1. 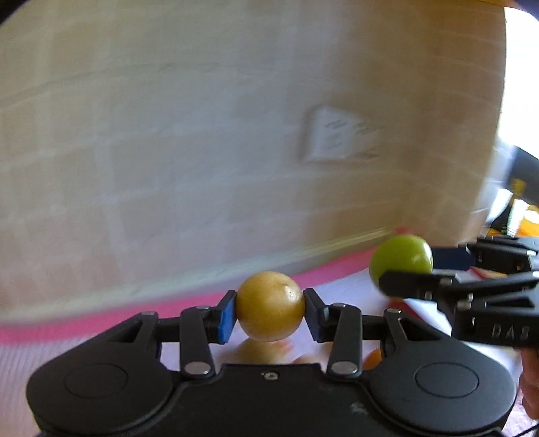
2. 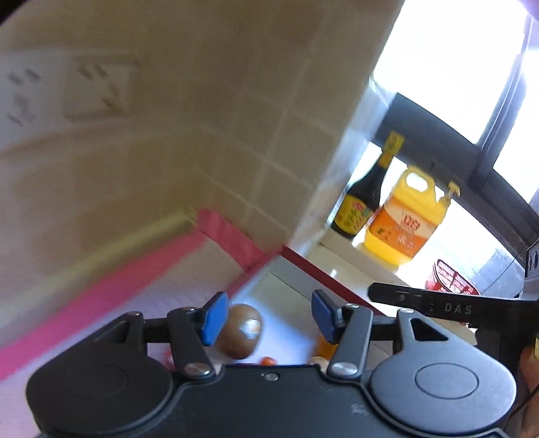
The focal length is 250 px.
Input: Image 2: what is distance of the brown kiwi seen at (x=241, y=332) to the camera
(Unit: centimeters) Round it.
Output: 26
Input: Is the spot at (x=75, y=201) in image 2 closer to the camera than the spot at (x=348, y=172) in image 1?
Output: yes
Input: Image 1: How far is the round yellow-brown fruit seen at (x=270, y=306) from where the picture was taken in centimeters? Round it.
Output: 13
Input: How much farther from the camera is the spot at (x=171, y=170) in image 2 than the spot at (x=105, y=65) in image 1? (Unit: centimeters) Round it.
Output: 17
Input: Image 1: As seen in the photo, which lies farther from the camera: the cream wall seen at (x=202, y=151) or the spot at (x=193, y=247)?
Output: spot at (x=193, y=247)
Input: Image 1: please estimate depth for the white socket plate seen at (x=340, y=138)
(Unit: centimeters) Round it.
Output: 37
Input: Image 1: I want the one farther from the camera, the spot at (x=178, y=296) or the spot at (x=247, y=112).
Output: spot at (x=178, y=296)
